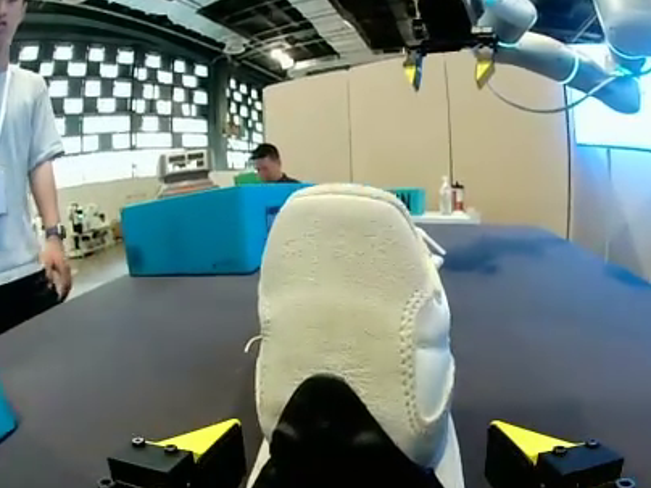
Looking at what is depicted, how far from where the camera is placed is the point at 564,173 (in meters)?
1.758

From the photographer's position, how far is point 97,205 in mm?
5223

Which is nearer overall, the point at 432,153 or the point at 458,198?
the point at 458,198

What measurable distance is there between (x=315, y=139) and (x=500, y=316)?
2588 mm

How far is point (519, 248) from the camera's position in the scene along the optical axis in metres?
0.607

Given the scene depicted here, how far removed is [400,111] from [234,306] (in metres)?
2.260

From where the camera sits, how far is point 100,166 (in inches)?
203.27

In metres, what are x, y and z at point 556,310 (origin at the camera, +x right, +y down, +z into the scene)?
(0.241, 0.062, 0.292)

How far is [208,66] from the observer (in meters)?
6.534

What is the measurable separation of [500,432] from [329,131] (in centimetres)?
271.5

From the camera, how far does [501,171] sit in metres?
1.983

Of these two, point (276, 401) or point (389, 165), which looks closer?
point (276, 401)

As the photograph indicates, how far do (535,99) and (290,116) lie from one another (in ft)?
6.248

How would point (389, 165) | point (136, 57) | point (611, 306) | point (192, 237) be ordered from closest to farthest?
point (611, 306) < point (192, 237) < point (389, 165) < point (136, 57)

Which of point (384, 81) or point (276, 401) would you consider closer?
point (276, 401)

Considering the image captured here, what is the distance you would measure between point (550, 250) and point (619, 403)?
0.532 metres

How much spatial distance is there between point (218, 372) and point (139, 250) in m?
0.468

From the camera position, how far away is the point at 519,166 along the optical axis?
1.912 metres

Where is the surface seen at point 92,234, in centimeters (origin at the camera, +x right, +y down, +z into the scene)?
(-416.7, -35.0, 506.7)

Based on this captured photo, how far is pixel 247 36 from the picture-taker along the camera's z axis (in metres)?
5.603

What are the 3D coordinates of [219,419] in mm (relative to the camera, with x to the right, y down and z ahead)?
(-66, 101, 177)

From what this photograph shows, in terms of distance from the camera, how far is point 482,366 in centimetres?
21.1

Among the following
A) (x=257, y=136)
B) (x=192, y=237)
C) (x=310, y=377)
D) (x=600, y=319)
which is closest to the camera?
(x=310, y=377)
